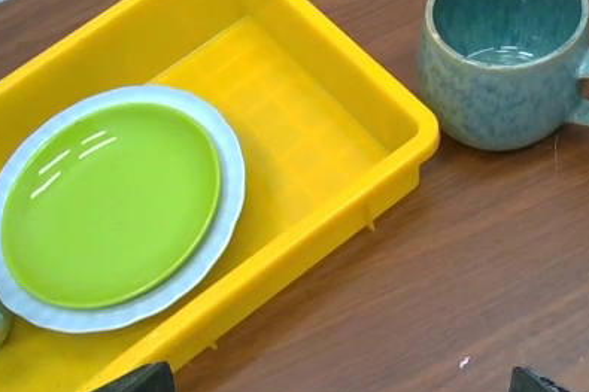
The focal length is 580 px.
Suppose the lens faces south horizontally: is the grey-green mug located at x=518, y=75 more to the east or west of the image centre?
west
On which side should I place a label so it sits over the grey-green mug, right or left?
right
